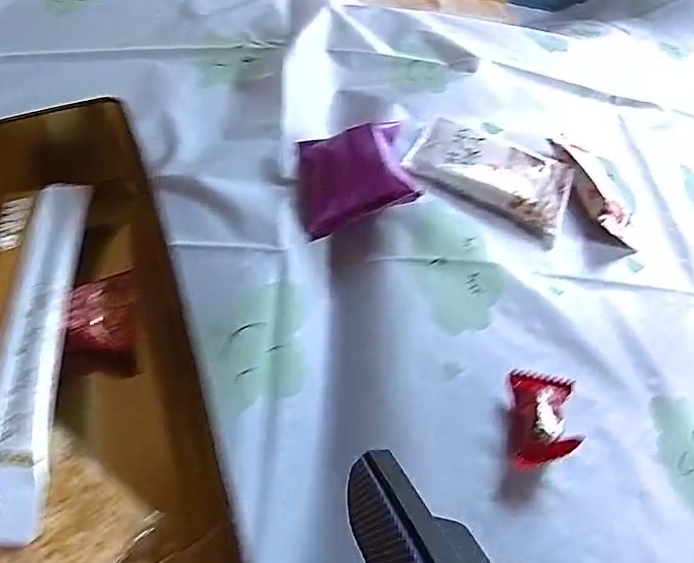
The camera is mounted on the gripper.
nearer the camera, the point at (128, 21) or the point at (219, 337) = The point at (219, 337).
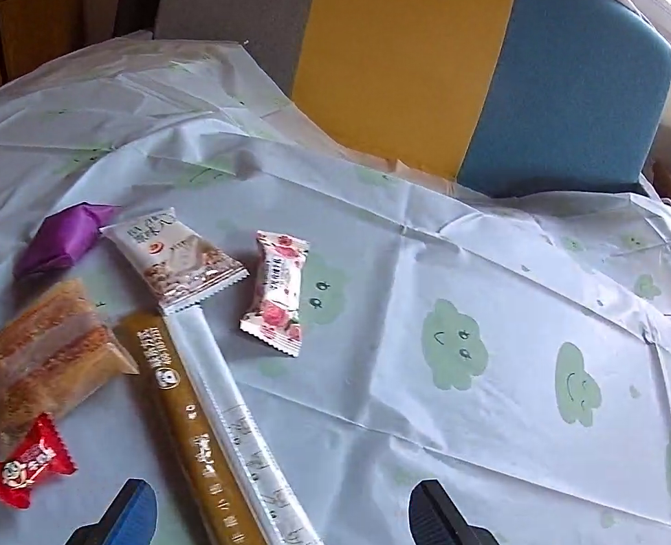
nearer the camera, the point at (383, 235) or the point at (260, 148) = The point at (383, 235).
